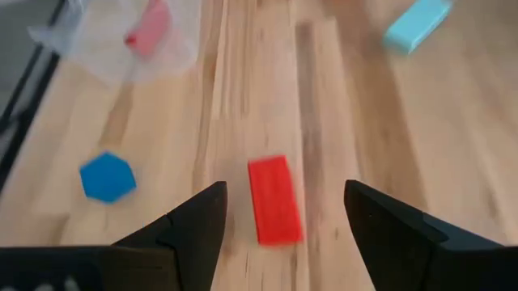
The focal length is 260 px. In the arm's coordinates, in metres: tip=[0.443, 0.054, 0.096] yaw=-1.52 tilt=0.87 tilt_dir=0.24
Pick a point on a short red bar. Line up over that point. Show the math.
Short red bar: pixel (273, 199)
Spot straight below the gripper: (307, 233)
Gap right in the picture: about -0.020 m
Gap up in the picture: about 0.018 m
Picture right, in the arm's axes = (cos(yaw), sin(yaw)) = (cos(-1.52), sin(-1.52)) = (0.051, -0.999)
Picture up, in the arm's axes = (-sin(yaw), cos(yaw)) = (0.999, 0.051)
Move = gap right * picture right + gap up * picture up = -0.020 * (0.051, -0.999) + 0.018 * (0.999, 0.051) = (0.017, 0.021) m
Goal = tip + move = (0.443, 0.054) + (0.017, 0.021) = (0.460, 0.075) m
Length of the move = sqrt(0.017^2 + 0.021^2) = 0.027 m
Lined up already (within 0.02 m)? 0.027 >= 0.02, so no
